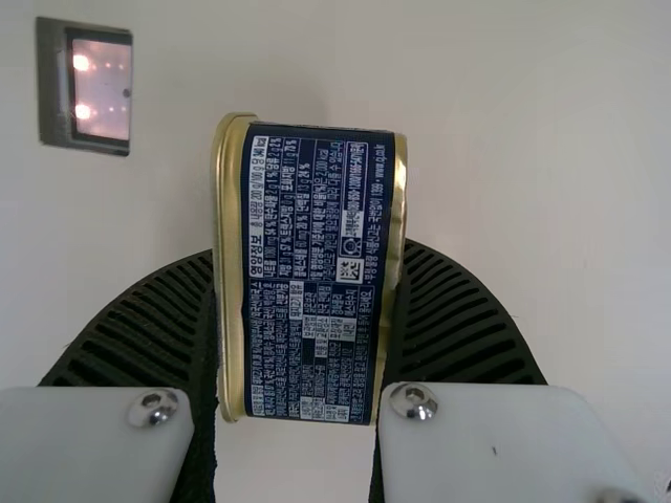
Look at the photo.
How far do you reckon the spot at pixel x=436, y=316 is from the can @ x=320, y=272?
3.1 cm.

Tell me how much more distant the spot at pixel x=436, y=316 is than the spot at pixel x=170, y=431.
3.4 cm.

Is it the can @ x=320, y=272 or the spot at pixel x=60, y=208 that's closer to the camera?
The can @ x=320, y=272.

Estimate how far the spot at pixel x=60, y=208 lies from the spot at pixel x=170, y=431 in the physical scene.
21.1 cm.

